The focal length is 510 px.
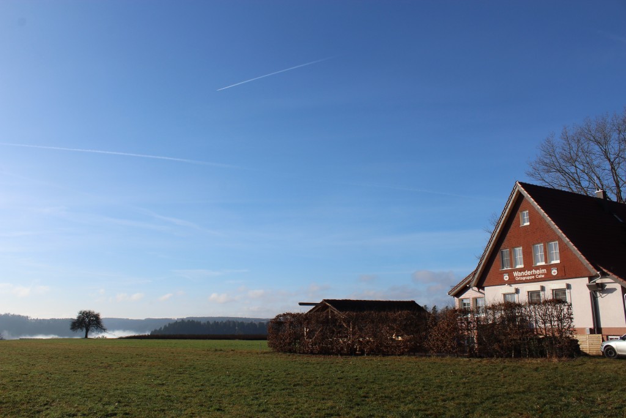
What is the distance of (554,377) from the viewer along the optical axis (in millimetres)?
15992

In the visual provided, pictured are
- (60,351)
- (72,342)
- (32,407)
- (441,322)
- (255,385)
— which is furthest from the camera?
(72,342)

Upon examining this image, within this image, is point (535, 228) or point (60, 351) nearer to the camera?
point (535, 228)

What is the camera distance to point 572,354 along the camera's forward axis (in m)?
21.0

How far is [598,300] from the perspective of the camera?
26.4 metres

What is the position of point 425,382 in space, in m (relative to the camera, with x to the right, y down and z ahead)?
(3.51, 5.44, 16.09)

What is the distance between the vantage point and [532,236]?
30688 millimetres

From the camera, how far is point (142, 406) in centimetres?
1346

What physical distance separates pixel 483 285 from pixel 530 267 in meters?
4.02

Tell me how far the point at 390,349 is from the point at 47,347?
3233 centimetres

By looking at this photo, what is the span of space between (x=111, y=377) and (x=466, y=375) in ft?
43.0

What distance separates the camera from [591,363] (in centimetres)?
1891

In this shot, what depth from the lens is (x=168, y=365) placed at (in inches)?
962

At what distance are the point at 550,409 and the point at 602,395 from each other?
7.18 feet

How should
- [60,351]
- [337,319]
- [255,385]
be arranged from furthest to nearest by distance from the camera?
1. [60,351]
2. [337,319]
3. [255,385]

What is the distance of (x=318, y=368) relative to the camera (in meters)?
21.0

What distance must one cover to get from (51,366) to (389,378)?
1631 cm

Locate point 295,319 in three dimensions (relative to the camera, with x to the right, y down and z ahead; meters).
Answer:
(-1.06, 6.69, 31.23)

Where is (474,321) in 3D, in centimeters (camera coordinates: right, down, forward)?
(723, 505, 2306)

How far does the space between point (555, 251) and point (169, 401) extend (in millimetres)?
23344

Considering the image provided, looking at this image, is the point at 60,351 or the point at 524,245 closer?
the point at 524,245

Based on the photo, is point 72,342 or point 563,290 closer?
point 563,290

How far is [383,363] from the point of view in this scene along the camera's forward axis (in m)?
22.3
